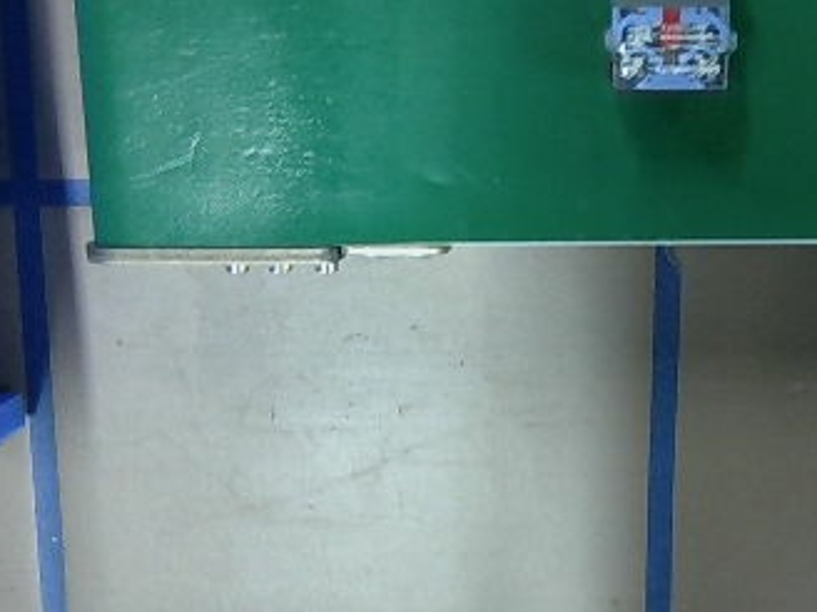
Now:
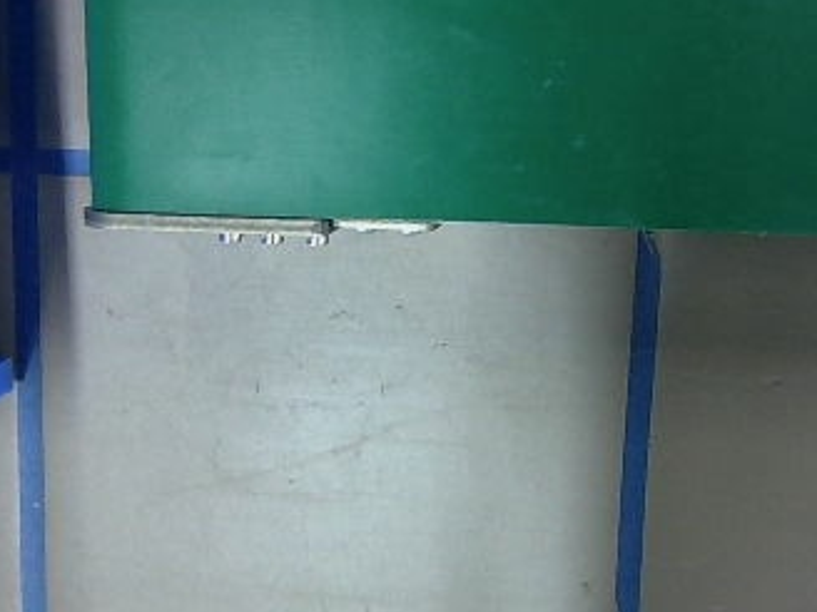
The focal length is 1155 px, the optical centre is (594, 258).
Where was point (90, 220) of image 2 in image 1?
[93, 255]
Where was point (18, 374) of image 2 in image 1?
[30, 409]
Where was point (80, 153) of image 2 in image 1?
[82, 183]
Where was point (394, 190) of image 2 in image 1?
[400, 214]
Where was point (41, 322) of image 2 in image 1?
[51, 355]
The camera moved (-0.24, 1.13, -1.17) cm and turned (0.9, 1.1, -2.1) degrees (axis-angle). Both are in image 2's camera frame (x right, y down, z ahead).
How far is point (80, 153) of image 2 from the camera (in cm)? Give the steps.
In image 1: (82, 183)
Lens distortion: small
Corrected for the turn = (82, 183) rotated by (-0.9, -1.1, 2.1) degrees = (59, 181)
Parallax in y = 181 - 153 = 28 px
Pixels from centre = 181 - 258 = -77 px
Depth = (focal length * move down - pixels from centre * move ahead) / parallax = (1155 * 1.13 - (-77) * (-1.17)) / 28 = (1305.15 - 90.09) / 28 = 1215.06 / 28 = 43.4 cm
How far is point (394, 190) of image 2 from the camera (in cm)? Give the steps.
In image 1: (400, 214)
Lens distortion: small
Corrected for the turn = (400, 214) rotated by (-0.9, -1.1, 2.1) degrees = (379, 225)
Parallax in y = 225 - 190 = 35 px
Pixels from centre = 225 - 258 = -33 px
Depth = (focal length * move down - pixels from centre * move ahead) / parallax = (1155 * 1.13 - (-33) * (-1.17)) / 35 = (1305.15 - 38.61) / 35 = 1266.54 / 35 = 36.2 cm
